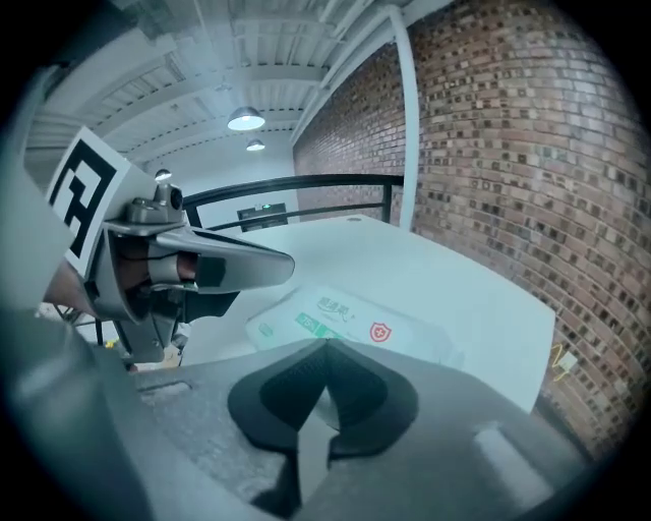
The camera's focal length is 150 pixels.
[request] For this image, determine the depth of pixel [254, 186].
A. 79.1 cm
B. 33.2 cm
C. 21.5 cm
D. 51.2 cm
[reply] A
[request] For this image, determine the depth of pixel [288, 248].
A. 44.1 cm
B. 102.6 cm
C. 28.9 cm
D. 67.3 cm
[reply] A
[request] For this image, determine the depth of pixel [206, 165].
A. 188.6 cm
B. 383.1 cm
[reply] B
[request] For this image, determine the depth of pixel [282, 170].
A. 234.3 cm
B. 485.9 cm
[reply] B
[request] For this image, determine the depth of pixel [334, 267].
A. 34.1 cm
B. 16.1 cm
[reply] A
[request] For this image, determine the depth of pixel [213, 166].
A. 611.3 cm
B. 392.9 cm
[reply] B
